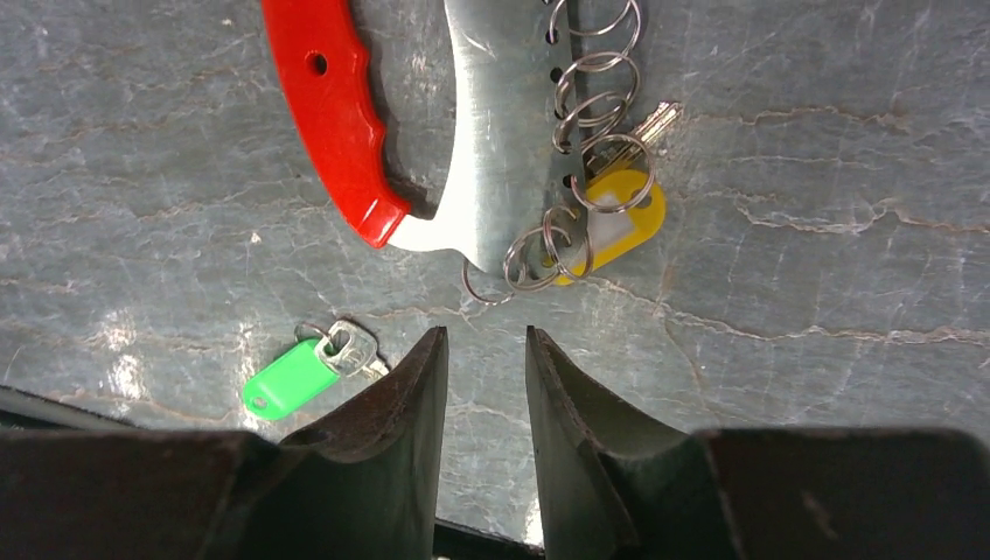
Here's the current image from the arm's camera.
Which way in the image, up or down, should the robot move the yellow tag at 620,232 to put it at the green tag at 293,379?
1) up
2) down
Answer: 2
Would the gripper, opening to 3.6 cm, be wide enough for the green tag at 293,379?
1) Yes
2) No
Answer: 1
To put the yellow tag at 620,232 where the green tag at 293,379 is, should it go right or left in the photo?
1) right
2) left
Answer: 2
